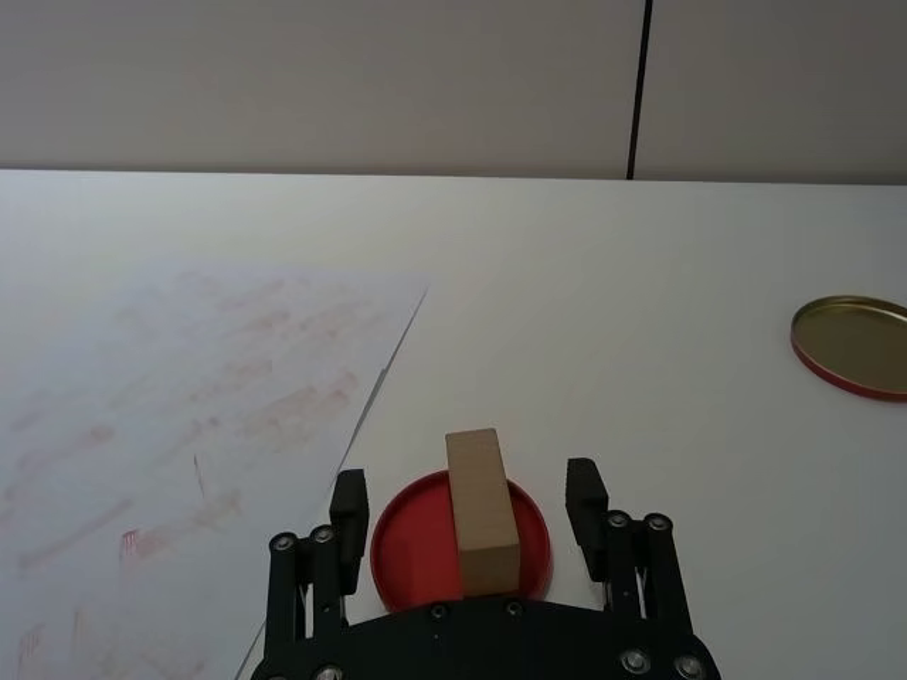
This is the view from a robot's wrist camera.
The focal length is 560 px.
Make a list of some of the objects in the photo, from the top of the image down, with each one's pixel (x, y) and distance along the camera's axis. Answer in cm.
1. gold metal lid: [858, 344], 26.3 cm
2. white paper sheet: [150, 462], 25.4 cm
3. wooden block: [483, 517], 16.8 cm
4. red round lid: [414, 553], 20.8 cm

